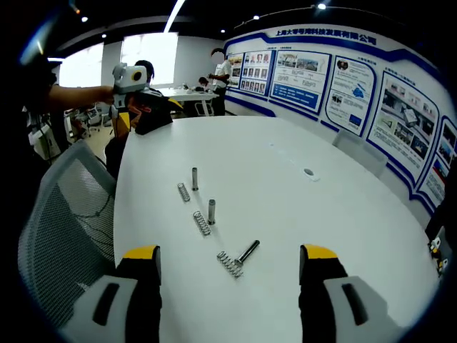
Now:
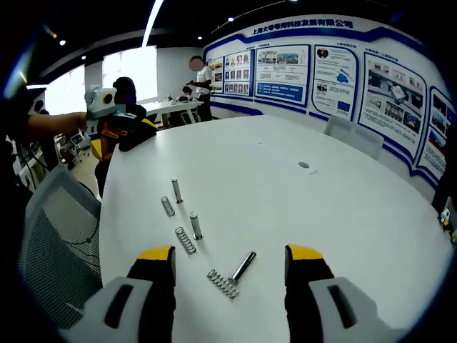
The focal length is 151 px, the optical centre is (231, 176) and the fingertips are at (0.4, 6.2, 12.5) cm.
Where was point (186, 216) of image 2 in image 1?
[201, 203]
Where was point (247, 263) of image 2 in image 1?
[251, 249]
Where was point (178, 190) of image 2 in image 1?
[196, 178]
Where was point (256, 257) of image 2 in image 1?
[259, 245]
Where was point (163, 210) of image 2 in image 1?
[179, 195]
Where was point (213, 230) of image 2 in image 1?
[225, 217]
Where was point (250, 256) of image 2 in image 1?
[254, 243]
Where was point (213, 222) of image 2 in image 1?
[226, 211]
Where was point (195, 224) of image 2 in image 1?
[211, 210]
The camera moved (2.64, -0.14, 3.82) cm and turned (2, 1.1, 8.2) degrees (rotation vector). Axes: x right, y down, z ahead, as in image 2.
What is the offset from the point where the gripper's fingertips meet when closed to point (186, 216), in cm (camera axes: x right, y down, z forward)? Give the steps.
Match in image 1: (201, 203)
Lens distortion: too large to triangulate
Depth by eye ≈ 27.7 cm
Right of the camera ≈ -8.7 cm
Down from the camera ≈ 7.7 cm
From the fingertips = (right, down, depth) − fingertips = (-8.7, 7.7, 27.7) − (0.4, 6.2, 12.5) = (-9.1, 1.5, 15.2) cm
Between the fingers? no
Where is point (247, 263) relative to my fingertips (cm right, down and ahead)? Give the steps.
Match in image 1: (251, 249)
Lens distortion: too large to triangulate
Depth by eye ≈ 19.3 cm
Right of the camera ≈ 2.4 cm
Down from the camera ≈ 12.6 cm
From the fingertips = (right, down, depth) − fingertips = (2.4, 12.6, 19.3) − (0.4, 6.2, 12.5) = (2.0, 6.4, 6.8) cm
Between the fingers? no
